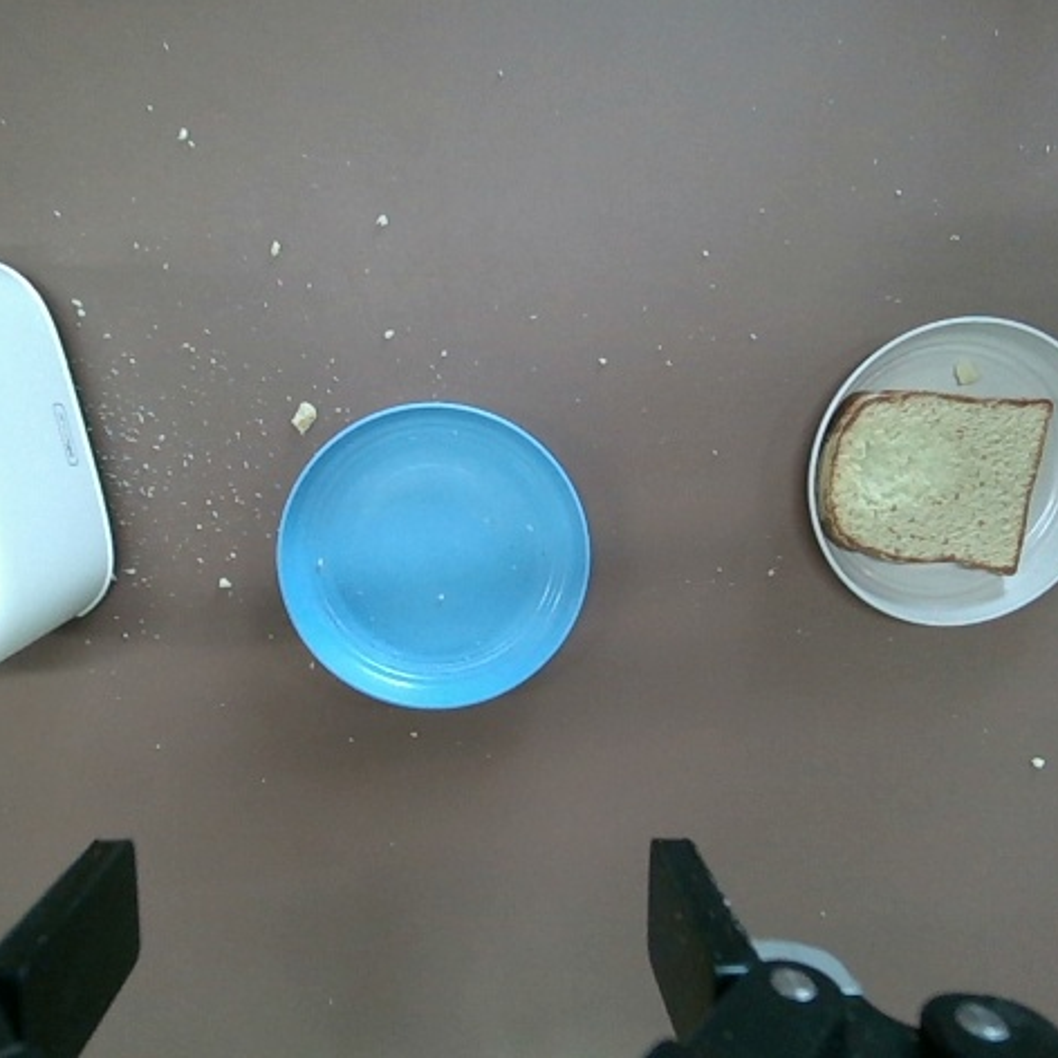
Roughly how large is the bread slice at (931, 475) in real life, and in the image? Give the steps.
Physical size ≈ 13.6 cm
Edges: (821, 461), (1032, 488)
Size in the image = √((1032 − 821)² + (488 − 461)²) = 213 px
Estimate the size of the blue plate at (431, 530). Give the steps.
Physical size ≈ 19.6 cm
Edges: (279, 555), (588, 555)
Size in the image = 588 − 279 = 309 px
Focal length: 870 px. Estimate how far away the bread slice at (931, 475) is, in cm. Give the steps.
Distance = focal length × physical size ÷ size in the image = 870 × 13.6 ÷ 213 = 55.5 cm
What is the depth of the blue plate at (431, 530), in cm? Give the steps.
Distance = focal length × physical size ÷ size in the image = 870 × 19.6 ÷ 309 = 55.2 cm
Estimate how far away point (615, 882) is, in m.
0.61
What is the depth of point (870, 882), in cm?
61.6
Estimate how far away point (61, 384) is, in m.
0.52
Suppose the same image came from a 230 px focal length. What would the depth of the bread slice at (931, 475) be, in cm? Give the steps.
Distance = focal length × physical size ÷ size in the image = 230 × 13.6 ÷ 213 = 14.7 cm
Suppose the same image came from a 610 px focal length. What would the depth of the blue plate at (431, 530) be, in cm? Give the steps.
Distance = focal length × physical size ÷ size in the image = 610 × 19.6 ÷ 309 = 38.7 cm
